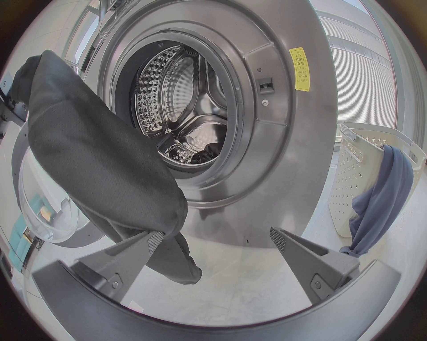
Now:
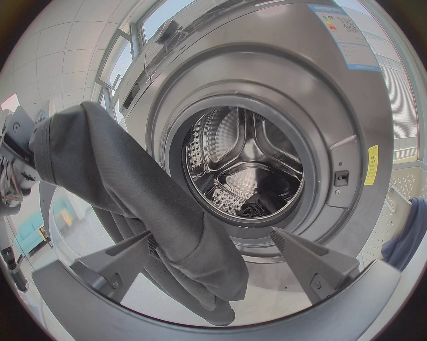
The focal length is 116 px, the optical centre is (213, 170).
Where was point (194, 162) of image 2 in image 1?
[152, 119]
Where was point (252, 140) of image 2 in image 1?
[207, 94]
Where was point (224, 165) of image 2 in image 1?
[182, 123]
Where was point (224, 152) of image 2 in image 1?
[181, 110]
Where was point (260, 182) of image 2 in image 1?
[219, 138]
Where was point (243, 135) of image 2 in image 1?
[197, 89]
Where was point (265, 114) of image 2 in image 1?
[180, 39]
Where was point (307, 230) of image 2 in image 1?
[244, 156]
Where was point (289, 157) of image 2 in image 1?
hidden
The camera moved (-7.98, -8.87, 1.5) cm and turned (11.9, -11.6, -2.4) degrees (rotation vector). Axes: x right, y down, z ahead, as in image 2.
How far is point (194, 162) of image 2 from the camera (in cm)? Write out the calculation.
Match in image 1: (152, 119)
Lens distortion: too large to triangulate
Depth ≈ 53.4 cm
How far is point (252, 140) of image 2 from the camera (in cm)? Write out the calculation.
Match in image 1: (207, 94)
Lens distortion: too large to triangulate
Depth ≈ 42.0 cm
